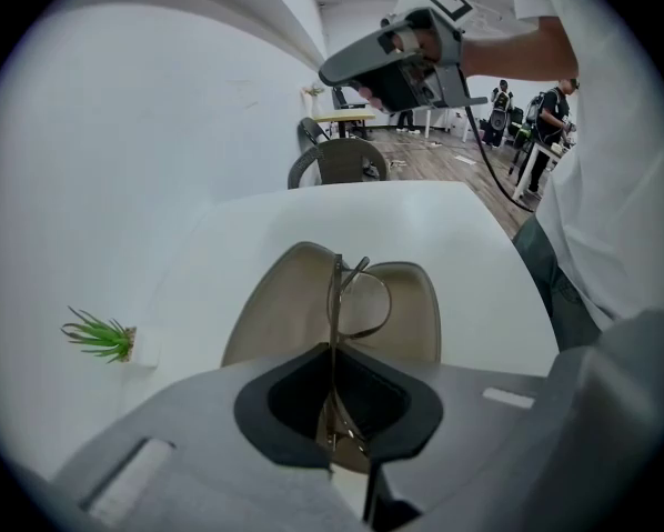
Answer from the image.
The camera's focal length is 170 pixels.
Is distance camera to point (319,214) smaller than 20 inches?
Yes
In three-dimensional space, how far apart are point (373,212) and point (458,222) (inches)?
About 5.5 inches
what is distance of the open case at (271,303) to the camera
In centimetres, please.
About 14.9 centimetres
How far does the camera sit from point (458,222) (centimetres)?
About 22.7 centimetres
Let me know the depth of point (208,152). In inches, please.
About 13.3 inches
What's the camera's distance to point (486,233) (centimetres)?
About 20.7 centimetres
